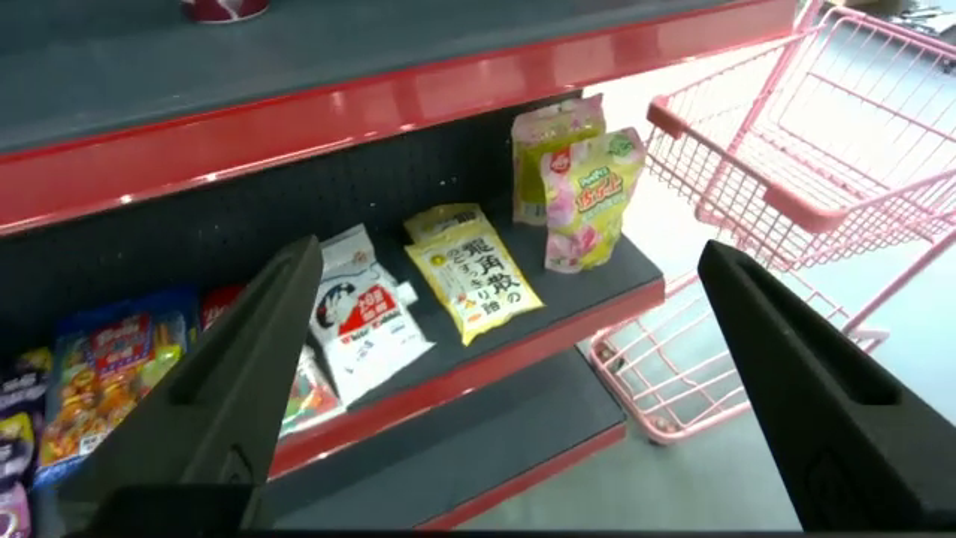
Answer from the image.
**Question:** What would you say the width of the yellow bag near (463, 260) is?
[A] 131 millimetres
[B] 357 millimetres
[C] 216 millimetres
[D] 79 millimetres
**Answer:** [A]

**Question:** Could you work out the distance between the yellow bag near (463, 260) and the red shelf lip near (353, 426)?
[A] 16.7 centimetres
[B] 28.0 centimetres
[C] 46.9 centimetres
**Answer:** [B]

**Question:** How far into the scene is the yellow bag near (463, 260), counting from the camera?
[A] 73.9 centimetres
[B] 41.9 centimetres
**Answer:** [A]

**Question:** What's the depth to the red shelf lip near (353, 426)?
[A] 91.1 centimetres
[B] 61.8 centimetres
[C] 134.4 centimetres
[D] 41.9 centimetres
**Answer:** [B]

